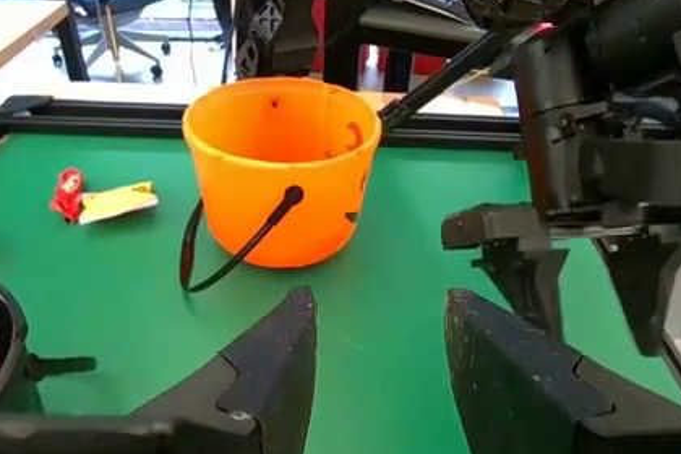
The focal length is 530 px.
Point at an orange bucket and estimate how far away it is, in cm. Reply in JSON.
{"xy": [281, 132], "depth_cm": 57.2}
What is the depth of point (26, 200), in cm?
58.4
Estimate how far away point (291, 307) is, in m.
0.09
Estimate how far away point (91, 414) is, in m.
0.38
